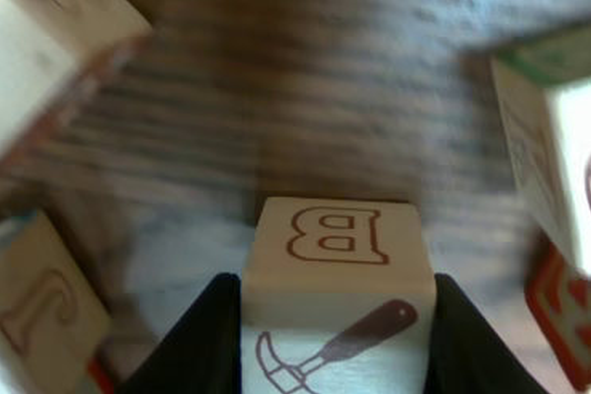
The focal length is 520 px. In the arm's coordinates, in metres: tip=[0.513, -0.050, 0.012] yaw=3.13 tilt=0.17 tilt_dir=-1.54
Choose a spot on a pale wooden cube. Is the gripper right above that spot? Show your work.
Pale wooden cube: pixel (338, 293)
Spot straight below the gripper: (315, 305)
Gap right in the picture ≈ 0.004 m
Gap up in the picture ≈ 0.012 m
Picture right, in the arm's axes = (cos(yaw), sin(yaw)) = (cos(3.13), sin(3.13)) = (-1.000, 0.012)
Picture up, in the arm's axes = (-sin(yaw), cos(yaw)) = (-0.012, -1.000)
Move = gap right × picture right + gap up × picture up = 0.004 × (-1.000, 0.012) + 0.012 × (-0.012, -1.000) = (-0.004, -0.012) m
New position = tip + move = (0.513, -0.050) + (-0.004, -0.012) = (0.509, -0.062) m
Distance to move = √((-0.004)² + (-0.012)²) = 0.013 m
Lined up (within 0.02 m)? 0.013 < 0.02, so yes
